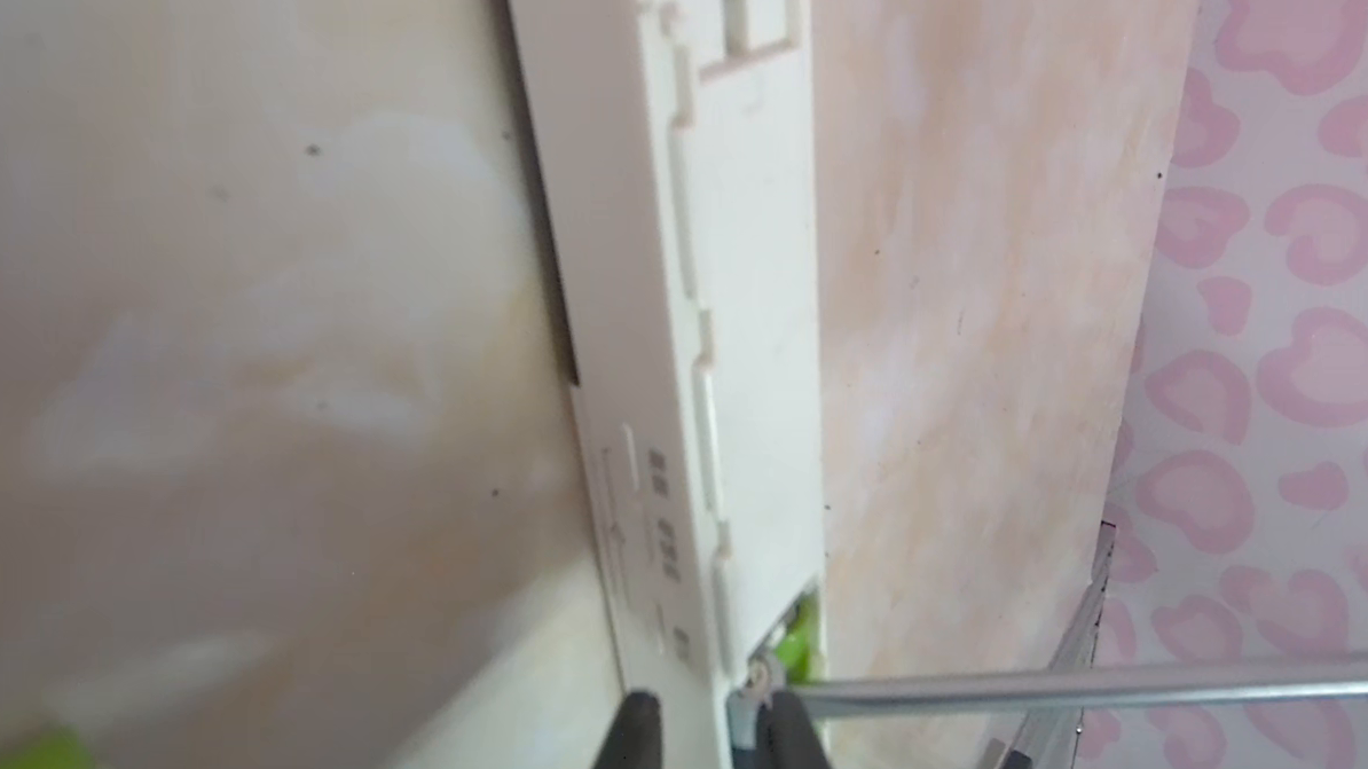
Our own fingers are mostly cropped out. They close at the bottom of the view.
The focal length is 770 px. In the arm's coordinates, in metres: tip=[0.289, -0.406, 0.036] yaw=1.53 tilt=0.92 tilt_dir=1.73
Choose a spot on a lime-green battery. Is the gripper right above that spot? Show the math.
Lime-green battery: at (798, 634)
Where the gripper would land: (552, 644)
Gap right in the image ≈ 0.029 m
Gap up in the image ≈ -0.006 m
Image right, in the arm's axes = (cos(yaw), sin(yaw)) = (cos(1.53), sin(1.53)) = (0.041, 0.999)
Image up, in the arm's axes = (-sin(yaw), cos(yaw)) = (-0.999, 0.041)
Move = gap right × image right + gap up × image up = 0.029 × (0.041, 0.999) + (-0.006) × (-0.999, 0.041) = (0.007, 0.029) m
Goal = tip + move = (0.289, -0.406) + (0.007, 0.029) = (0.296, -0.377) m
Length of the move = √(0.007² + 0.029²) = 0.030 m
Lined up (within 0.02 m)? 0.030 ≥ 0.02, so no
